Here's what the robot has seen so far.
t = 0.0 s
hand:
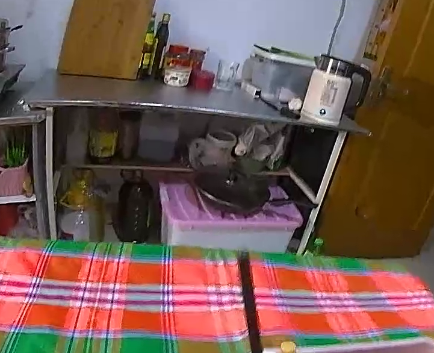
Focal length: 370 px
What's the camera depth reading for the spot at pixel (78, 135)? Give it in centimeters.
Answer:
136
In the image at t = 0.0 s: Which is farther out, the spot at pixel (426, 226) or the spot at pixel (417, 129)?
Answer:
spot at pixel (426, 226)
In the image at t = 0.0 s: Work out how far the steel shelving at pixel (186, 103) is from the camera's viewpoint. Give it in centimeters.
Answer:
117
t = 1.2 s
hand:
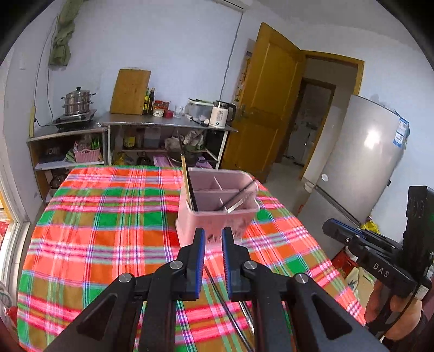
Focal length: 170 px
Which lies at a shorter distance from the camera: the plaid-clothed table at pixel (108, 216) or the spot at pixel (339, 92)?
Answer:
plaid-clothed table at pixel (108, 216)
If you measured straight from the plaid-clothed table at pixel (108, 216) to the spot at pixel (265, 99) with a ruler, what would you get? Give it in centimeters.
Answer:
176
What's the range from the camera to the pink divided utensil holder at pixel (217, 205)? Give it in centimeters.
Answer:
34
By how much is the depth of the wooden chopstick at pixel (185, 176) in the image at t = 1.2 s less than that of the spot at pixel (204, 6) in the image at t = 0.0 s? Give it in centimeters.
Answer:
116
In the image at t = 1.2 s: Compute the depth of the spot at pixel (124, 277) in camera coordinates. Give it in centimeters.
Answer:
7
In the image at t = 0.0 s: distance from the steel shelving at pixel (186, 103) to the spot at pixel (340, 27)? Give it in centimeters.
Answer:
91
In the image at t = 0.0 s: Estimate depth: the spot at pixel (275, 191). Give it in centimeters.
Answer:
157
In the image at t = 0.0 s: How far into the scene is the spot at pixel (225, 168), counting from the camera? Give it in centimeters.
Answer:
149
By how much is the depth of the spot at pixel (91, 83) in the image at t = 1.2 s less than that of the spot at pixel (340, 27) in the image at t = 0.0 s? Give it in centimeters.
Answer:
62
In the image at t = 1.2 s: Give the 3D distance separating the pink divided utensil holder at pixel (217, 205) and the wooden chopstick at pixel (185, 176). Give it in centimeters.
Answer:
10
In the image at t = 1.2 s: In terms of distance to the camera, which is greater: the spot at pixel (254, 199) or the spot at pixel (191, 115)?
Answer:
spot at pixel (191, 115)
